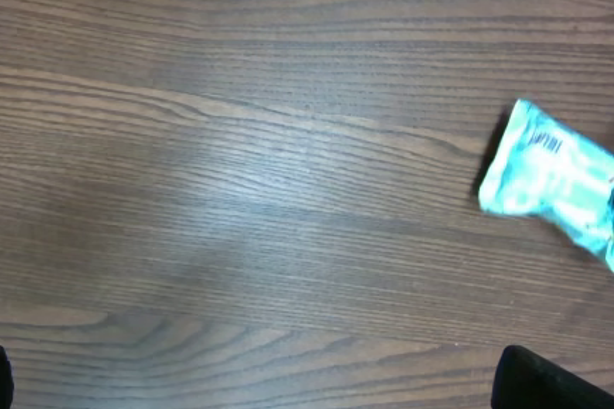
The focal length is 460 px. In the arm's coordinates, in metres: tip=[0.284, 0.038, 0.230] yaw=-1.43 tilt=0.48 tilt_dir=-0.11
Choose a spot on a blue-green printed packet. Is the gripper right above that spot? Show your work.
Blue-green printed packet: pixel (552, 174)
Going straight down, the gripper lands at: (201, 258)
Error right in the picture ≈ 0.264 m
Error up in the picture ≈ 0.065 m
Picture right, in the arm's axes = (cos(yaw), sin(yaw)) = (cos(-1.43), sin(-1.43)) = (0.140, -0.990)
Picture up, in the arm's axes = (-sin(yaw), cos(yaw)) = (0.990, 0.140)
Move = error right * picture right + error up * picture up = 0.264 * (0.140, -0.990) + 0.065 * (0.990, 0.140) = (0.101, -0.252) m
Target = tip + move = (0.284, 0.038) + (0.101, -0.252) = (0.385, -0.214) m
Distance to move = sqrt(0.101^2 + (-0.252)^2) = 0.271 m
Lined up (within 0.02 m)? 0.271 >= 0.02, so no
